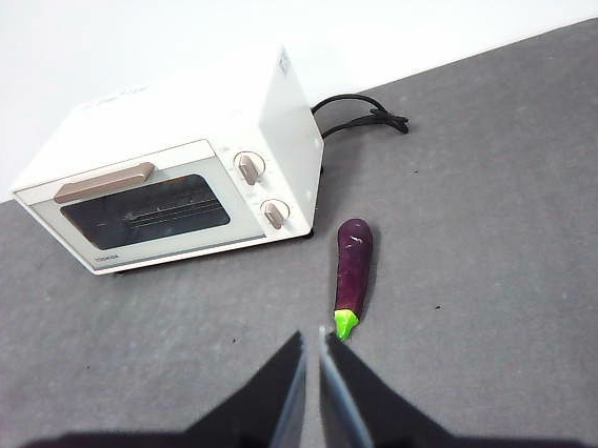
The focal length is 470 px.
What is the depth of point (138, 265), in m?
0.705
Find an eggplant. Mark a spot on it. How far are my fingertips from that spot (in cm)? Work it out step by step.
Where the fingertips would meet: pixel (317, 342), depth ≈ 13.4 cm
Eggplant: pixel (352, 264), depth ≈ 55.1 cm
Ahead = object depth - fingertip depth = 55.1 - 13.4 = 41.7 cm
Right of the fingertips ≈ 4.0 cm
Down from the fingertips ≈ -1.0 cm
Total distance = √(ahead² + right² + down²) = √(41.7² + 4.0² + (-1.0)²) = 41.9 cm
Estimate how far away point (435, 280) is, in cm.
54.0
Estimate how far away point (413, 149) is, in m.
0.720
